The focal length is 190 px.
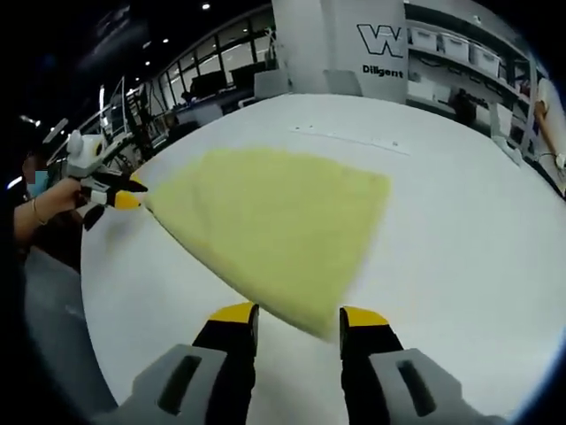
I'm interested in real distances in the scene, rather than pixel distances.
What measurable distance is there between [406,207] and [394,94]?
246.3cm

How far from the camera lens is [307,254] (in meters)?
0.165

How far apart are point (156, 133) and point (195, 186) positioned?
14.880 feet

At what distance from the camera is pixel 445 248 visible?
0.480 ft

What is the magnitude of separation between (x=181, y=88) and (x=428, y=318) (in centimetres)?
630.8

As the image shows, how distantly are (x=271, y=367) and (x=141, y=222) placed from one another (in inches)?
11.74

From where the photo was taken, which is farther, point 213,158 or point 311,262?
point 213,158

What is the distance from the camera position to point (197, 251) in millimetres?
185

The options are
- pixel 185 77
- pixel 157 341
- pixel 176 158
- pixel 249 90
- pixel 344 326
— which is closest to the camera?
pixel 344 326

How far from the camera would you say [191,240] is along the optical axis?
198 millimetres

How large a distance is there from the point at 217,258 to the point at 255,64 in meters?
3.566

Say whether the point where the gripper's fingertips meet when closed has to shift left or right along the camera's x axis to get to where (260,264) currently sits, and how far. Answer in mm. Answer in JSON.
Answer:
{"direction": "left", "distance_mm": 41}

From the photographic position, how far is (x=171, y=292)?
0.151 metres

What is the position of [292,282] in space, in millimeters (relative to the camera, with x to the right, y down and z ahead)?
(-1, 50, 150)

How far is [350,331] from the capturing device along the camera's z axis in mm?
77

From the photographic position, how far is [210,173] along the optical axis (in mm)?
299

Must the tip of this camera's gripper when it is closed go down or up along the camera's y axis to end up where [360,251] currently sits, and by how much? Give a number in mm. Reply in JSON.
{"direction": "up", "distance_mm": 28}

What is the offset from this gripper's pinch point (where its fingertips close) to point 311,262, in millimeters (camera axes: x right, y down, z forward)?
(5, -20, 32)

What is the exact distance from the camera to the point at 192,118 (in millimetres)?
1972

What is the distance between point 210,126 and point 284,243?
670mm

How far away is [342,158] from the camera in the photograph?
0.285 meters

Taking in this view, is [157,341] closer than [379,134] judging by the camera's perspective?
Yes

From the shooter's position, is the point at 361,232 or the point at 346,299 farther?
the point at 361,232

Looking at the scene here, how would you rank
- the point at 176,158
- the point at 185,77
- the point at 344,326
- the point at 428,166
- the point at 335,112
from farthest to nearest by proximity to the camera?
the point at 185,77 > the point at 335,112 > the point at 176,158 > the point at 428,166 > the point at 344,326

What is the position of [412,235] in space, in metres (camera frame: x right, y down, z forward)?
(0.124, 0.014, 0.165)

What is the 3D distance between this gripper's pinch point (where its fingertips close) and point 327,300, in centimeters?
1.8

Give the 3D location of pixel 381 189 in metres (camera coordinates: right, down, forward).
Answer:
(0.112, -0.040, 0.216)
